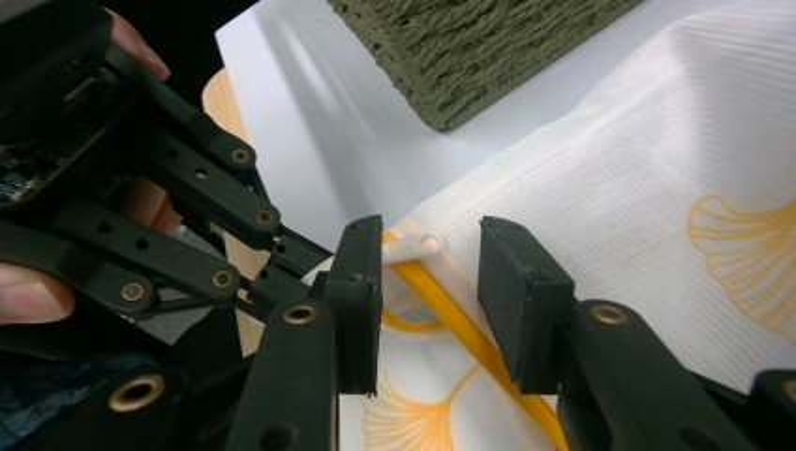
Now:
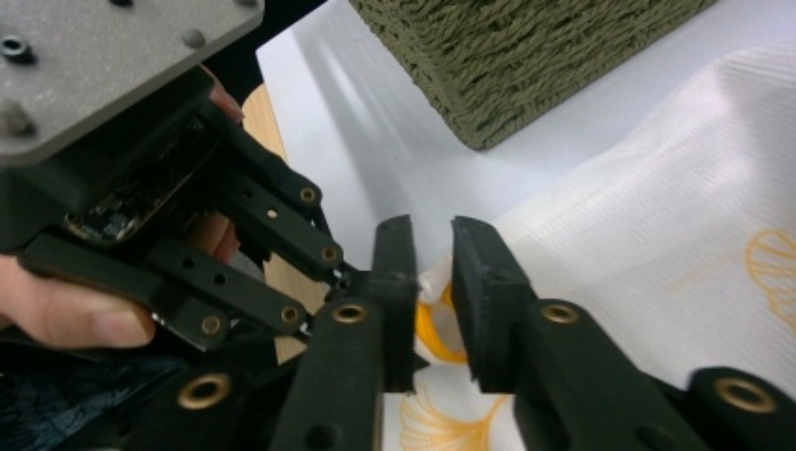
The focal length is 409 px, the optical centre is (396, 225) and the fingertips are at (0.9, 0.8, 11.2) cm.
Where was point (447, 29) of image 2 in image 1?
[404, 3]
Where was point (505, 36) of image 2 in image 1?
[465, 12]
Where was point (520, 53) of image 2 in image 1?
[481, 30]
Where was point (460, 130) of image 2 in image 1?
[423, 111]
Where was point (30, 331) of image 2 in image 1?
out of view
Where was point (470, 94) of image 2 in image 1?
[431, 73]
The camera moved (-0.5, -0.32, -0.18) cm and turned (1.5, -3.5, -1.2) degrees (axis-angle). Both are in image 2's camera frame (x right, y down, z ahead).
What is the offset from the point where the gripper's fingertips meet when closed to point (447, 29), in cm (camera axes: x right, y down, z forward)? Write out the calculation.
Same point in image 1: (404, 3)
Lens distortion: small
With the camera's turn undone = (404, 3) rotated by (-1.5, 3.5, 1.2) degrees = (433, 16)
Shift in x = 433 - 447 = -14 px
Pixels from centre = 433 - 396 = 37 px
Depth = (focal length · move right - pixels from centre · move ahead) / shift = (409 · (-0.5) - 37 · (-0.18)) / (-14) = (-204.5 - (-6.66)) / (-14) = -197.84 / (-14) = 14.1 cm
Right of the camera = (x - centre x) · depth / focal length = (447 - 396) · 14.1 / 409 = 1.8 cm
Down from the camera = (y - centre y) · depth / focal length = (29 - 225) · 14.1 / 409 = -6.8 cm
Offset = (right, down, depth) - fingertips = (1.8, -6.8, 14.1) - (0.9, 0.8, 11.2) = (0.9, -7.6, 2.9) cm
Between the fingers? no
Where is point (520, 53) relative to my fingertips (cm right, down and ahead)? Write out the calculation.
Same point in image 1: (481, 30)
Lens distortion: small
With the camera's turn undone = (481, 30) rotated by (-1.5, 3.5, 1.2) degrees = (510, 42)
Shift in y = 42 - 53 = -11 px
Pixels from centre = 42 - 225 = -183 px
Depth = (focal length · move down - pixels from centre · move ahead) / shift = (409 · (-0.32) - (-183) · (-0.18)) / (-11) = (-130.88 - 32.94) / (-11) = -163.82 / (-11) = 14.9 cm
Right of the camera = (x - centre x) · depth / focal length = (520 - 396) · 14.9 / 409 = 4.5 cm
Down from the camera = (y - centre y) · depth / focal length = (53 - 225) · 14.9 / 409 = -6.3 cm
Offset = (right, down, depth) - fingertips = (4.5, -6.3, 14.9) - (0.9, 0.8, 11.2) = (3.6, -7.1, 3.7) cm
Between the fingers? no
